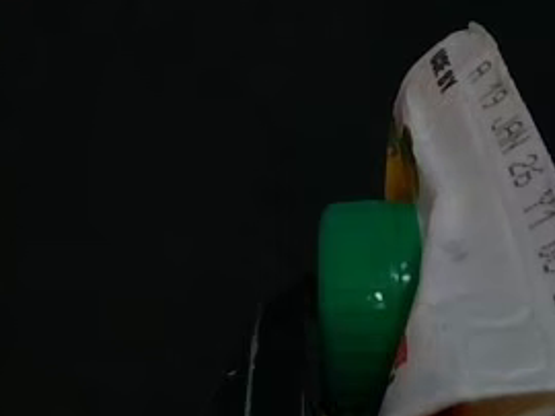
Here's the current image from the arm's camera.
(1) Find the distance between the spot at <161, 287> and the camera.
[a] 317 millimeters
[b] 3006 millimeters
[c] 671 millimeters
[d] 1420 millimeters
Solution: [c] 671 millimeters
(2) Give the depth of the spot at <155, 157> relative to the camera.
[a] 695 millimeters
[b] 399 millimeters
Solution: [a] 695 millimeters
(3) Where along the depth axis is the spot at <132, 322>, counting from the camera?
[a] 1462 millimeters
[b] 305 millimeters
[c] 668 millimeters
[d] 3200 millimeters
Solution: [c] 668 millimeters
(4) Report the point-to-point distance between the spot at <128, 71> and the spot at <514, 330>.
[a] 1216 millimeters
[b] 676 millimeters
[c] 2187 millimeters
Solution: [b] 676 millimeters
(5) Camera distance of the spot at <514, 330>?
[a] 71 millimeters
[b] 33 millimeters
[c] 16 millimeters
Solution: [a] 71 millimeters
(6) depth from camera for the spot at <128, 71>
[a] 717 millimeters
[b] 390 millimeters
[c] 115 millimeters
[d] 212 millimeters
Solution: [a] 717 millimeters
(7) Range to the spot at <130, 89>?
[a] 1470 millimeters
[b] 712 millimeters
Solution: [b] 712 millimeters
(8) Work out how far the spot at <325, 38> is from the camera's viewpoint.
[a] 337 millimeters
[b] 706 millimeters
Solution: [b] 706 millimeters
